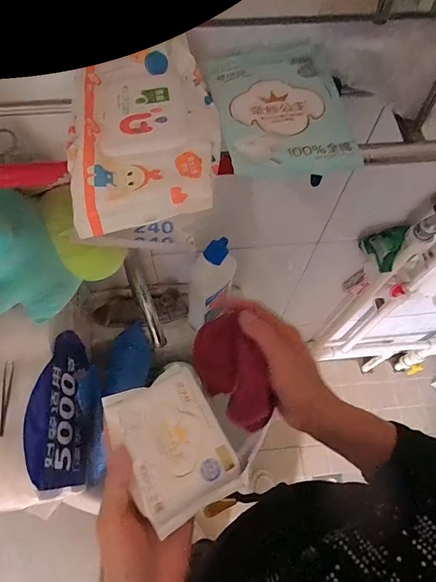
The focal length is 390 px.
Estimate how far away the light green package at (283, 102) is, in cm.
31.6
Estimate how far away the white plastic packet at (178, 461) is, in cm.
35.1
